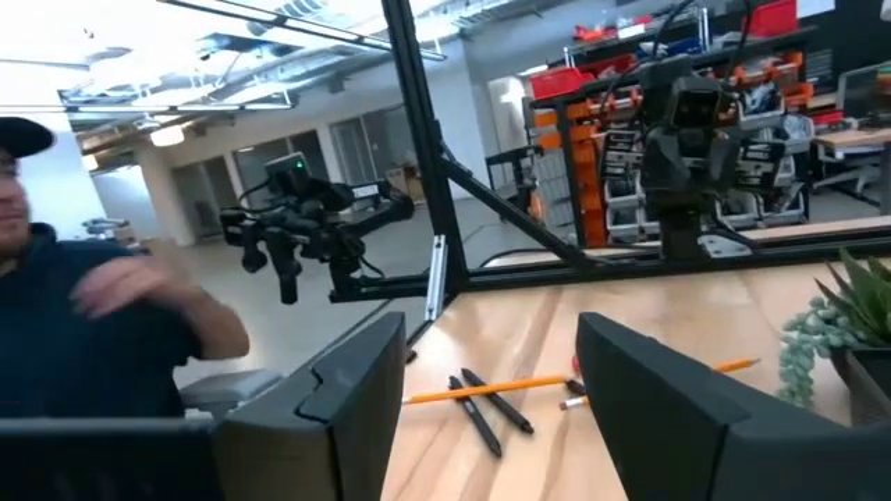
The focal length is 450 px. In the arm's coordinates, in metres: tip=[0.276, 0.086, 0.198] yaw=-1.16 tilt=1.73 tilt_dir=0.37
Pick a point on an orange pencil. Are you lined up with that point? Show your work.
Orange pencil: pixel (536, 382)
Going straight down, the gripper lands: below the image
Gap right in the image ≈ 0.039 m
Gap up in the image ≈ 0.303 m
Image right, in the arm's axes = (cos(yaw), sin(yaw)) = (cos(-1.16), sin(-1.16)) = (0.399, -0.917)
Image up, in the arm's axes = (-sin(yaw), cos(yaw)) = (0.917, 0.399)
Move = gap right × image right + gap up × image up = 0.039 × (0.399, -0.917) + 0.303 × (0.917, 0.399) = (0.293, 0.085) m
Goal = tip + move = (0.276, 0.086) + (0.293, 0.085) = (0.569, 0.171) m
Distance to move = √(0.293² + 0.085²) = 0.305 m
Lined up (within 0.02 m)? 0.305 ≥ 0.02, so no
